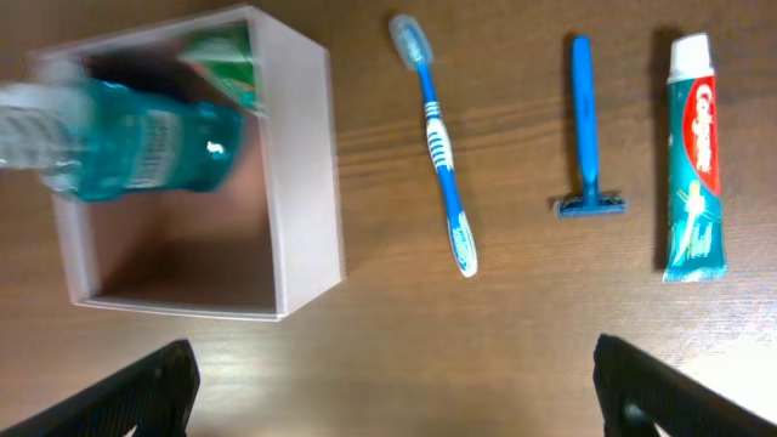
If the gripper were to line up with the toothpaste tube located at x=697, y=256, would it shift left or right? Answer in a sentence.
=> It's right for the toothpaste tube located at x=697, y=256.
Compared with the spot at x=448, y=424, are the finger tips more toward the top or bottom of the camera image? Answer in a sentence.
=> The finger tips are closer to the top edge than the spot at x=448, y=424.
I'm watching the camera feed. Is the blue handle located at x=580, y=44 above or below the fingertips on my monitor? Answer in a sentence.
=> The blue handle located at x=580, y=44 appears above the fingertips in the photo.
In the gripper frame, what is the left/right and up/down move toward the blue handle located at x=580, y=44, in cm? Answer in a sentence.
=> Move 12.2 centimeters right and 6.8 centimeters up.
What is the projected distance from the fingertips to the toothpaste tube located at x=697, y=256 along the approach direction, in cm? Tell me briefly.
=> About 14.0 centimeters along the axis.
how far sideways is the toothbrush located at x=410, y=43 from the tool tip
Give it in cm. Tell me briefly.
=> Looks like 1.6 centimeters right.
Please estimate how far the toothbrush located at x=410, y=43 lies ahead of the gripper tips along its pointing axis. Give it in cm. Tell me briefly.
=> Approx. 22.4 centimeters.
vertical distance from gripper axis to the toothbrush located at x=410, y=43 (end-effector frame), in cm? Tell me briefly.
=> Around 6.8 centimeters up, I think.
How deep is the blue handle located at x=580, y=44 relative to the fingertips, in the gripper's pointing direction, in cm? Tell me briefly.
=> The blue handle located at x=580, y=44: 19.8 centimeters.
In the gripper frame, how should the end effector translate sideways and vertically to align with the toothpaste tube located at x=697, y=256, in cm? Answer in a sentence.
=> Go 19.3 centimeters right and 5.2 centimeters down.
